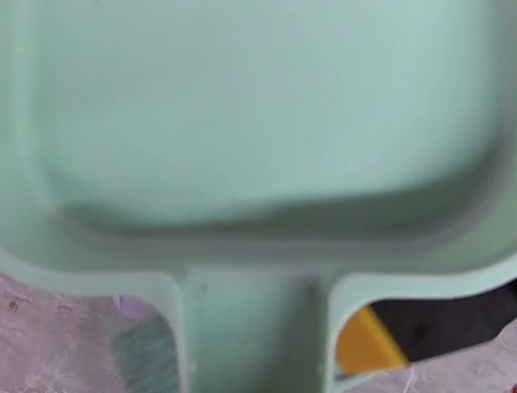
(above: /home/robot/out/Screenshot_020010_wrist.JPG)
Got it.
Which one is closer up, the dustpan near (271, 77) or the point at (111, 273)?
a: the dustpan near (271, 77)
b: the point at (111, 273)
b: the point at (111, 273)

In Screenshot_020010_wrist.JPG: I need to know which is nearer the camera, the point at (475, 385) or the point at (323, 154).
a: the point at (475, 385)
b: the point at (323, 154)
b: the point at (323, 154)

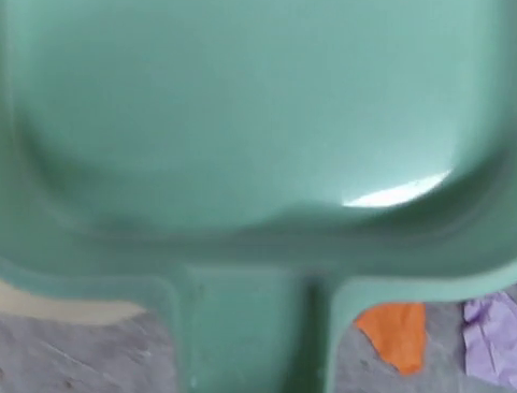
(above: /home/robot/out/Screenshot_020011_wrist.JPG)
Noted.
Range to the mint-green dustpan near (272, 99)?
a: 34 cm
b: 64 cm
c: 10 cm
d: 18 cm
c: 10 cm

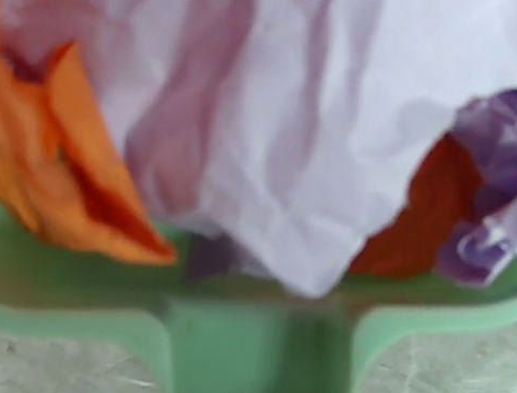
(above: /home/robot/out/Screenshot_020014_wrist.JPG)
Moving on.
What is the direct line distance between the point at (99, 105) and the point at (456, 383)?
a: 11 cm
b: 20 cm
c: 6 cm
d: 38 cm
d: 38 cm

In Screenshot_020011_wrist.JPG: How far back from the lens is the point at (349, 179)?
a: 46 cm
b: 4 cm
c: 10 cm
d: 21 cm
c: 10 cm

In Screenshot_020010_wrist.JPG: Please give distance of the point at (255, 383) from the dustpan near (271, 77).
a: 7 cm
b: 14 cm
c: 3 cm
a: 7 cm

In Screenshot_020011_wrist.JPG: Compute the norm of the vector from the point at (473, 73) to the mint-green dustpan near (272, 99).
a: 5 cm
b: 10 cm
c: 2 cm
a: 5 cm

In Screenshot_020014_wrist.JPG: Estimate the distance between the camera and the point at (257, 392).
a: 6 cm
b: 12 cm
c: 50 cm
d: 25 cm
a: 6 cm

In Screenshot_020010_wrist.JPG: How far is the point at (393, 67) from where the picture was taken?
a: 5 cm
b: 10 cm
b: 10 cm

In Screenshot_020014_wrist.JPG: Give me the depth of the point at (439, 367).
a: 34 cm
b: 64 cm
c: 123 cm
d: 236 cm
a: 34 cm

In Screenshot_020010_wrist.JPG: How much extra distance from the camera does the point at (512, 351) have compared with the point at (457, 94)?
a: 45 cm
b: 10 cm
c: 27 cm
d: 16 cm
c: 27 cm

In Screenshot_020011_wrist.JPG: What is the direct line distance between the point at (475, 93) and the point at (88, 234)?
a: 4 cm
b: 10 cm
b: 10 cm

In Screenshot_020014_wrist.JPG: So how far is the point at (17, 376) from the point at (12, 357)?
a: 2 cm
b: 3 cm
a: 2 cm

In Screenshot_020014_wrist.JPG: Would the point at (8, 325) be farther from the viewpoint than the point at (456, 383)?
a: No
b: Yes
a: No

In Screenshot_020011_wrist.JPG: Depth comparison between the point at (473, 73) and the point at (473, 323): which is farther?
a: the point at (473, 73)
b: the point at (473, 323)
b: the point at (473, 323)

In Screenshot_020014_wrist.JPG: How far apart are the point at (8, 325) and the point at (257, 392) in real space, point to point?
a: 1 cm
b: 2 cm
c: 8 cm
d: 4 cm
d: 4 cm

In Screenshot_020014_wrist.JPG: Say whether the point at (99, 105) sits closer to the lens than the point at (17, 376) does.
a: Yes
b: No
a: Yes

